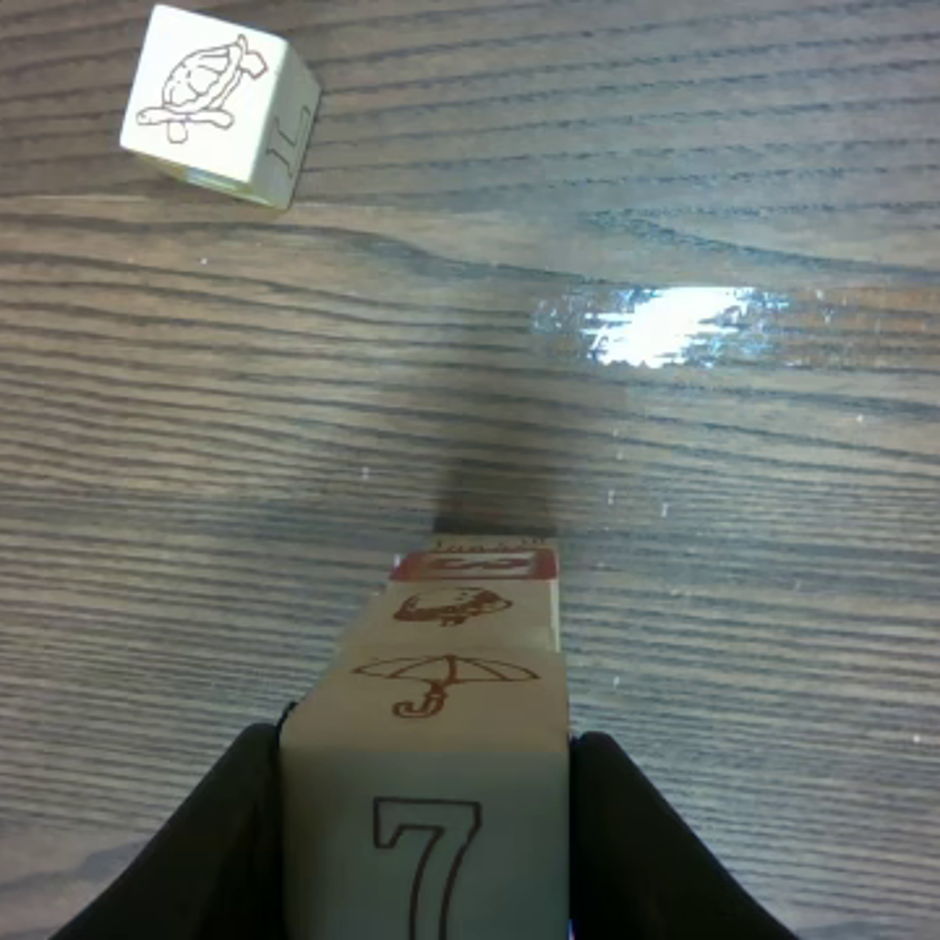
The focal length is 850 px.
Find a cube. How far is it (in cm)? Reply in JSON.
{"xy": [220, 108], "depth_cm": 17.5}
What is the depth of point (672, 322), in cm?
19.8
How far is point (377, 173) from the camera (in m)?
0.202
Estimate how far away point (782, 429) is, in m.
0.197
